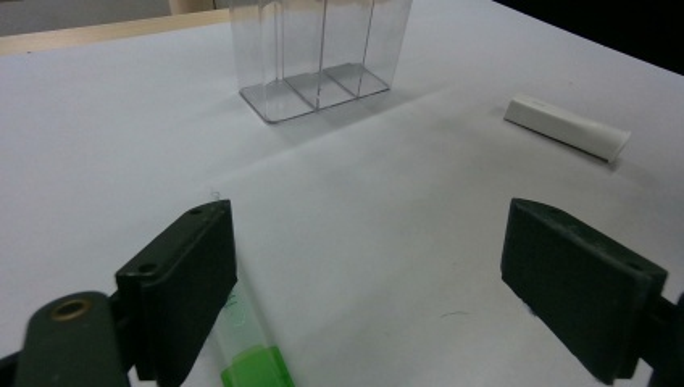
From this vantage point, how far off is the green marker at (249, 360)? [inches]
5.3 in
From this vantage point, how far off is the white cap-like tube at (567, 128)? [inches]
11.0 in
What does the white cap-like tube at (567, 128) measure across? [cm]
2.4 cm
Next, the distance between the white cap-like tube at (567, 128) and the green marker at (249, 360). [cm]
28.6 cm
